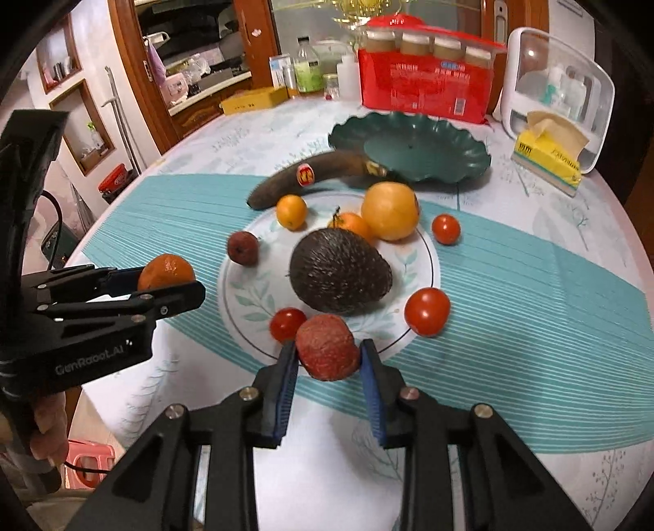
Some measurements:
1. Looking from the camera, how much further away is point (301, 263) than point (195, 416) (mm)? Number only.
95
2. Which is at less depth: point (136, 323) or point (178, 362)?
point (136, 323)
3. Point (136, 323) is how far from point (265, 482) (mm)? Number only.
132
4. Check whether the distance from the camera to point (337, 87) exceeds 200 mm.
yep
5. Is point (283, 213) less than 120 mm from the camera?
nope
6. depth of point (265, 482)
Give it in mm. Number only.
124
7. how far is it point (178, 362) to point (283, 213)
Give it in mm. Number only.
169
